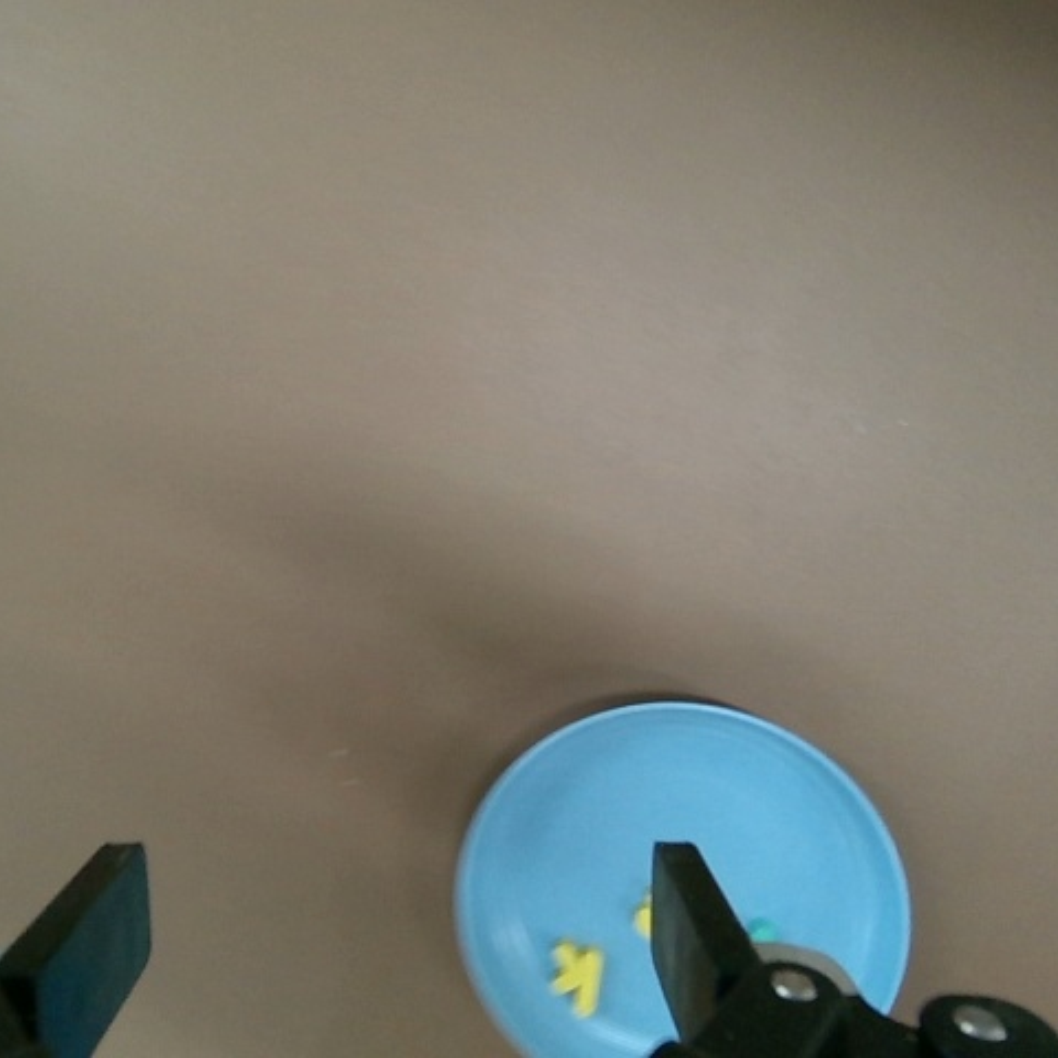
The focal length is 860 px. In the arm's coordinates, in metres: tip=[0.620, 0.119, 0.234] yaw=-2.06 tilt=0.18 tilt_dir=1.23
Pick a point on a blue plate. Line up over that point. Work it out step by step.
Blue plate: at (691, 783)
Where the gripper would land: (524, 611)
Gap right in the picture ≈ 0.077 m
Gap up in the picture ≈ -0.078 m
Picture right, in the arm's axes = (cos(yaw), sin(yaw)) = (cos(-2.06), sin(-2.06)) = (-0.470, -0.883)
Picture up, in the arm's axes = (-sin(yaw), cos(yaw)) = (0.883, -0.470)
Move = gap right × picture right + gap up × picture up = 0.077 × (-0.470, -0.883) + (-0.078) × (0.883, -0.470) = (-0.105, -0.031) m
New position = tip + move = (0.620, 0.119) + (-0.105, -0.031) = (0.515, 0.088) m
Length of the move = √((-0.105)² + (-0.031)²) = 0.109 m
Already lined up (within 0.02 m)? 0.109 ≥ 0.02, so no
